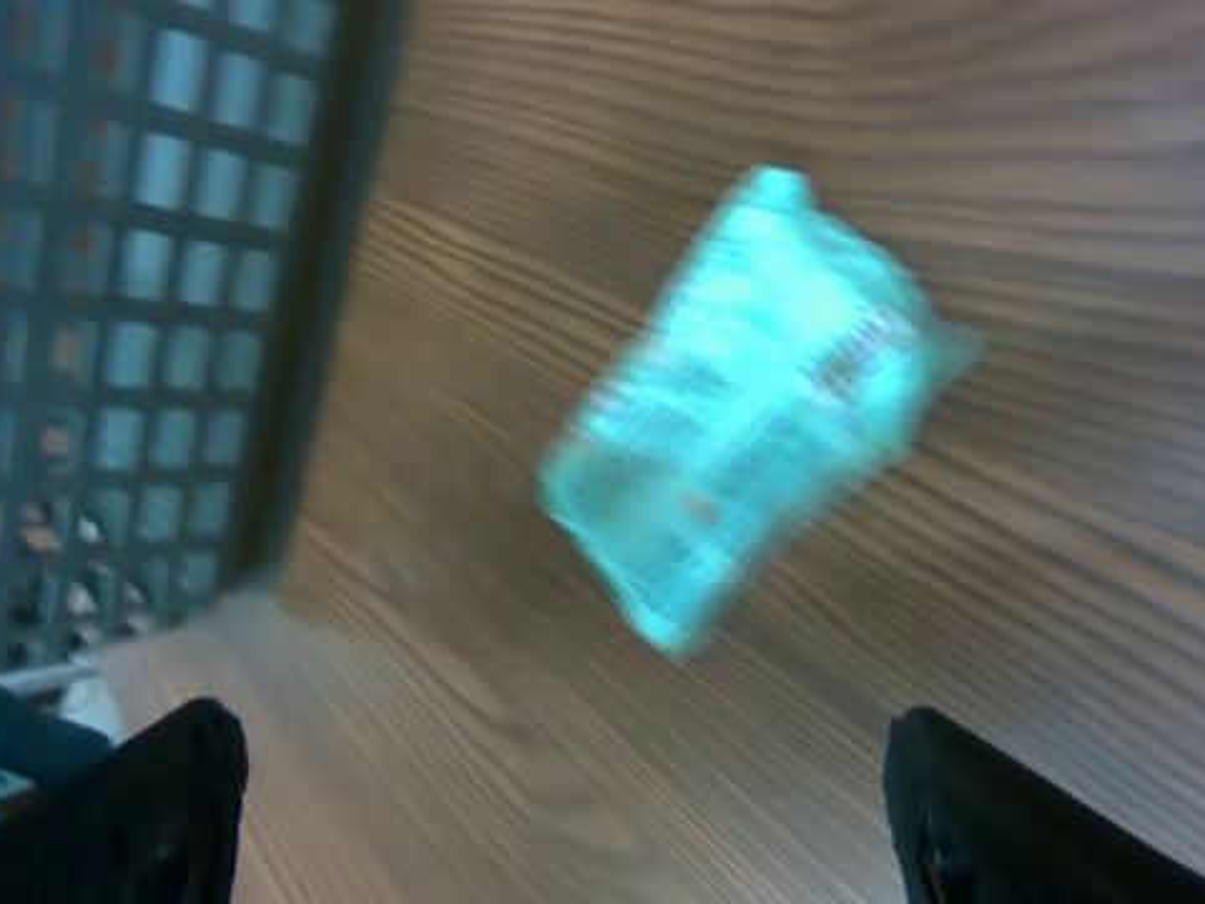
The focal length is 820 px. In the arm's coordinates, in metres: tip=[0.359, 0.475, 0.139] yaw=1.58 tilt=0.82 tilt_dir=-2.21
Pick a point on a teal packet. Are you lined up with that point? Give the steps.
Teal packet: at (759, 400)
Spot straight below the gripper: (960, 602)
Gap right in the image ≈ -0.045 m
Gap up in the image ≈ 0.052 m
Image right, in the arm's axes = (cos(yaw), sin(yaw)) = (cos(1.58), sin(1.58)) = (-0.009, 1.000)
Image up, in the arm's axes = (-sin(yaw), cos(yaw)) = (-1.000, -0.009)
Move = gap right * image right + gap up * image up = -0.045 * (-0.009, 1.000) + 0.052 * (-1.000, -0.009) = (-0.052, -0.045) m
Target = tip + move = (0.359, 0.475) + (-0.052, -0.045) = (0.307, 0.430) m
Distance to move = sqrt((-0.052)^2 + (-0.045)^2) = 0.069 m
Lined up (within 0.02 m)? 0.069 >= 0.02, so no
